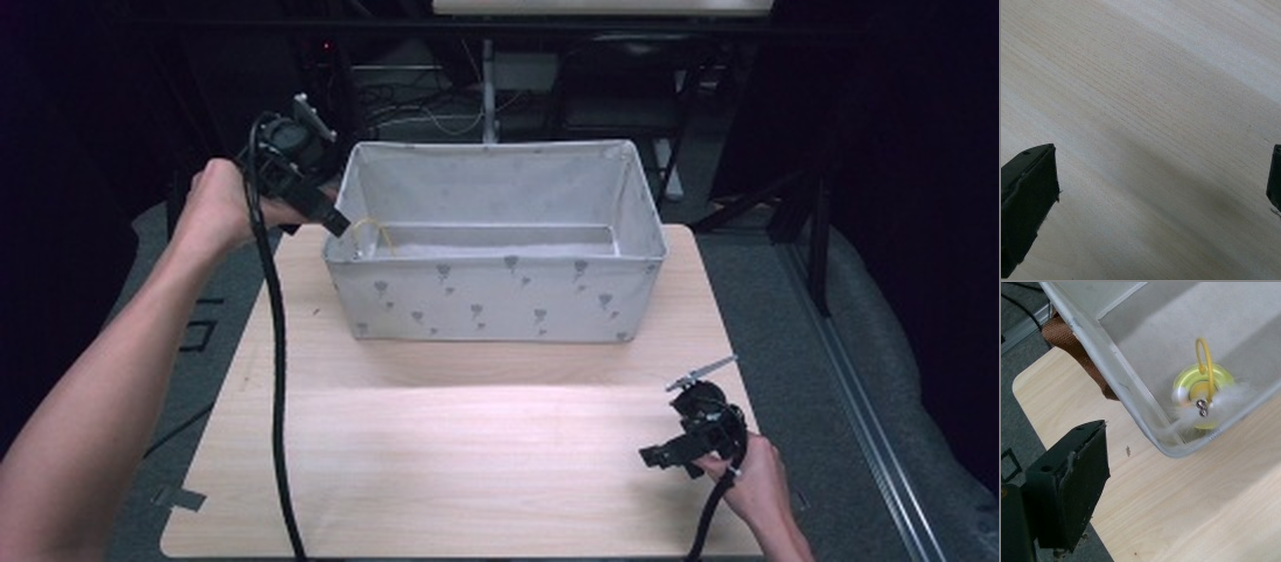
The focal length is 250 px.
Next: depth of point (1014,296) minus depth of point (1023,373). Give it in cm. about 82.0 centimetres
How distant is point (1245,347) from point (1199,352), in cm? about 6.8 centimetres
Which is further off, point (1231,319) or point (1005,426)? point (1005,426)
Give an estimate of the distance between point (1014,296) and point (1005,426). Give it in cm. about 61.0 centimetres
